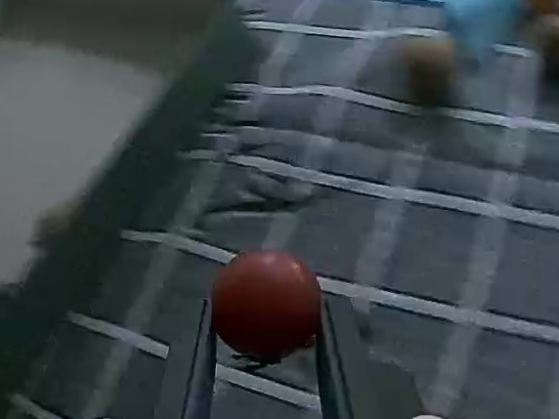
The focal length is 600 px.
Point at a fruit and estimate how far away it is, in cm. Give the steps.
Location: (267, 301)
Opposite edges: (266, 251), (266, 362)
Span in pixels = 362 - 251 = 111 px
Real span ≈ 2.3 cm
Depth = focal length * real span / span in pixels = 600 * 2.3 / 111 = 12.4 cm
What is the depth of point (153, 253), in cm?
24.0
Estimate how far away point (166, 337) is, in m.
0.218
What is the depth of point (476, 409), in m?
0.172
